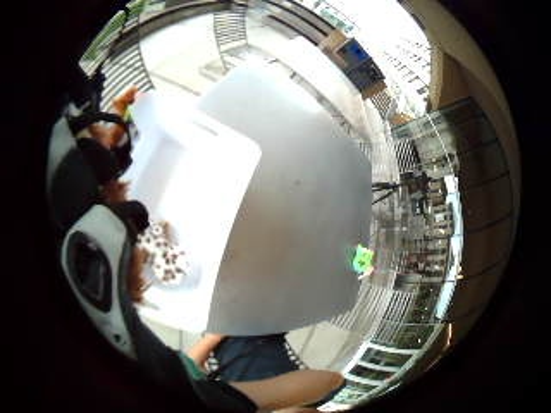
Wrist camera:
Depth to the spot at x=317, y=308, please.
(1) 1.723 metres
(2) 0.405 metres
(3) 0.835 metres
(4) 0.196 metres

(2)

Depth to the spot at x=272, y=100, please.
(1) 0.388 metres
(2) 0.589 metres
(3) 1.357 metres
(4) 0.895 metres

(1)

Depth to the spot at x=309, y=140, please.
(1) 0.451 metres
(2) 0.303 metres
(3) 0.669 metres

(1)

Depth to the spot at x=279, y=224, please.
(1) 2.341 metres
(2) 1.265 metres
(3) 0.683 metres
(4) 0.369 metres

(4)

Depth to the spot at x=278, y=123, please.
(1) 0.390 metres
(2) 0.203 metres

(1)

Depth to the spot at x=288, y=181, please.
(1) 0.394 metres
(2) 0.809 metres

(1)

